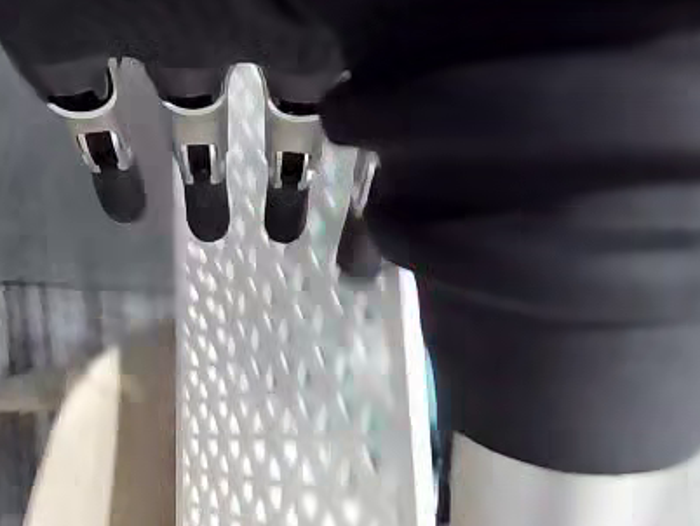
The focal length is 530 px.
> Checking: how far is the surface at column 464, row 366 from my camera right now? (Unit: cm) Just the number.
7.7
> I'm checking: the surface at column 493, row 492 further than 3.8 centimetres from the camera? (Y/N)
Y
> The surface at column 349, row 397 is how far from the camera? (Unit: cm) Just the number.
12.8
